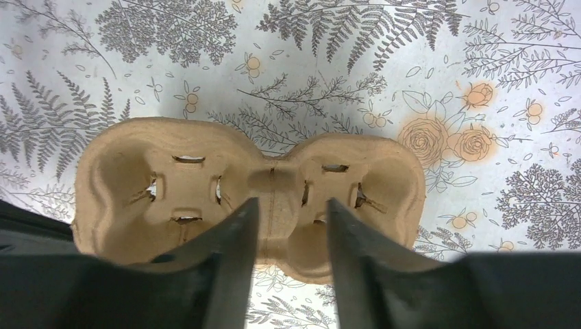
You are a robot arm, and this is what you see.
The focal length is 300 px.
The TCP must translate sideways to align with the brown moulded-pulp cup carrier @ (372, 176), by 5.8 centimetres to the right.
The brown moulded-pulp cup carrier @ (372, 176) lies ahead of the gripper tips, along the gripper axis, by 5.2 centimetres.
